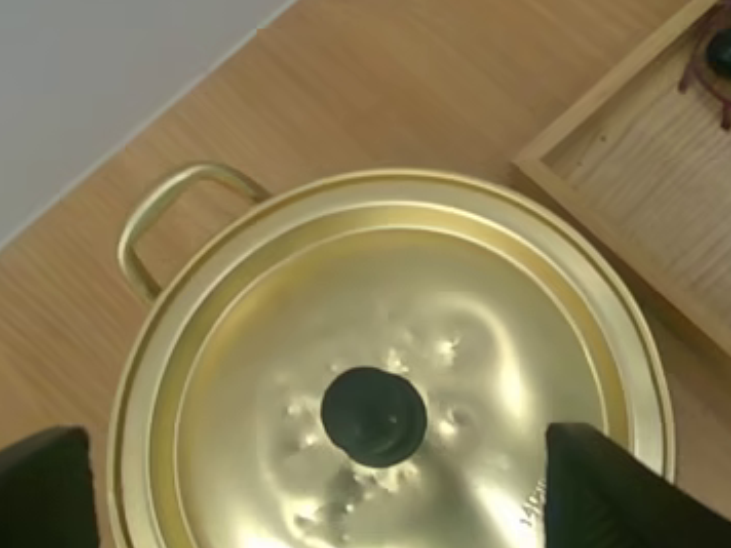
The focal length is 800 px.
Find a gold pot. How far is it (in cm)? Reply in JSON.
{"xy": [350, 376], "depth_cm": 21.8}
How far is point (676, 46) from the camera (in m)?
0.331
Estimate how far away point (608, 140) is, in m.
0.330
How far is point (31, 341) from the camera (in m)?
0.351
